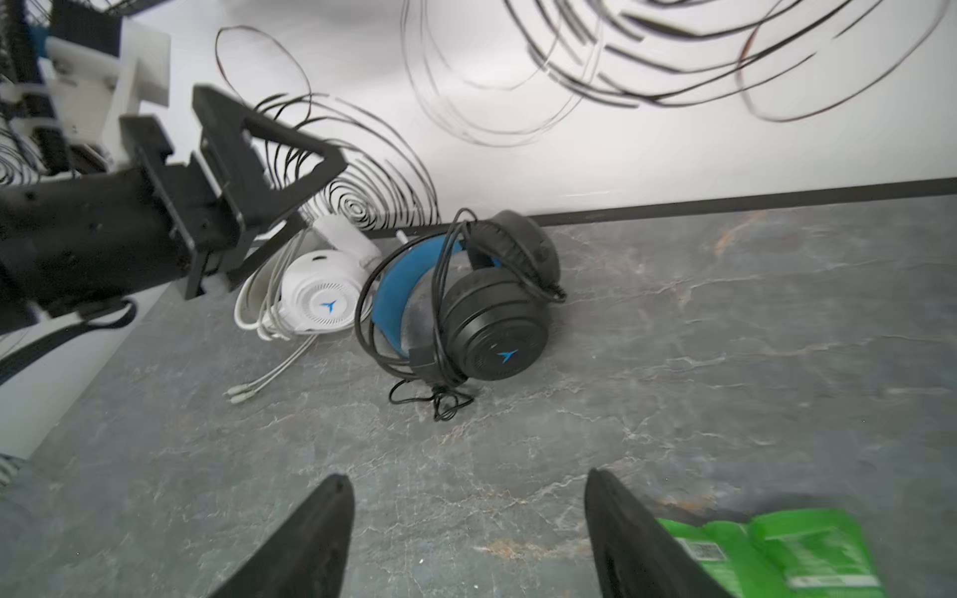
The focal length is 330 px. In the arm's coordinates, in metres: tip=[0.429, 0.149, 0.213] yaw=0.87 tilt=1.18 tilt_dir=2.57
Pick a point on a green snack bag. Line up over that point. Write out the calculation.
Green snack bag: at (812, 542)
Going straight down, the gripper lands at: (548, 553)
Offset right in the picture ≈ 0.151 m
Offset up in the picture ≈ -0.001 m
Picture right, in the arm's axes = (cos(yaw), sin(yaw)) = (cos(0.87), sin(0.87)) = (0.645, 0.764)
Picture up, in the arm's axes = (-sin(yaw), cos(yaw)) = (-0.764, 0.645)
Move = offset right · picture right + offset up · picture up = 0.151 · (0.645, 0.764) + (-0.001) · (-0.764, 0.645) = (0.098, 0.115) m
Target = tip + move = (0.429, 0.149) + (0.098, 0.115) = (0.527, 0.264) m
Length of the move = √(0.098² + 0.115²) = 0.151 m
Lined up before moving (within 0.02 m)? 0.151 ≥ 0.02, so no
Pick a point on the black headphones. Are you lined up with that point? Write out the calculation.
Black headphones: at (490, 316)
Going straight down, the gripper lands at: (548, 553)
Offset right in the picture ≈ -0.013 m
Offset up in the picture ≈ 0.136 m
Picture right, in the arm's axes = (cos(yaw), sin(yaw)) = (cos(0.87), sin(0.87)) = (0.645, 0.764)
Picture up, in the arm's axes = (-sin(yaw), cos(yaw)) = (-0.764, 0.645)
Move = offset right · picture right + offset up · picture up = -0.013 · (0.645, 0.764) + 0.136 · (-0.764, 0.645) = (-0.112, 0.078) m
Target = tip + move = (0.429, 0.149) + (-0.112, 0.078) = (0.317, 0.227) m
Length of the move = √((-0.112)² + 0.078²) = 0.136 m
Lined up (within 0.02 m)? 0.136 ≥ 0.02, so no
